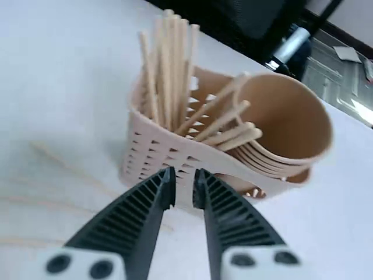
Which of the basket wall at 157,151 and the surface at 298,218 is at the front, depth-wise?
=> the basket wall at 157,151
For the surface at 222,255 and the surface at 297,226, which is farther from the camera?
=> the surface at 297,226
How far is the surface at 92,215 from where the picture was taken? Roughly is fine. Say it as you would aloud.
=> two hundred ninety-three millimetres
